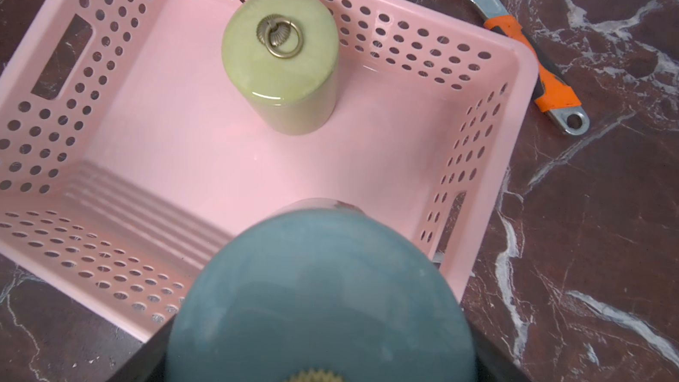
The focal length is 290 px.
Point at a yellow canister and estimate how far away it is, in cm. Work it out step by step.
Position in the image: (281, 44)
Opposite edges: (222, 58), (337, 64)
Apparent size = sqrt((337 - 222)**2 + (64 - 58)**2) = 115 px
True size ~ 7.6 cm
Depth = focal length * true size / apparent size = 290 * 7.6 / 115 = 19.2 cm
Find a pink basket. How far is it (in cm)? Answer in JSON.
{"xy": [112, 172], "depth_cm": 27.9}
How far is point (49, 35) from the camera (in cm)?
21.9
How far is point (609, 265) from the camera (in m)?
0.238
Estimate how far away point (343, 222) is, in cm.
7.5
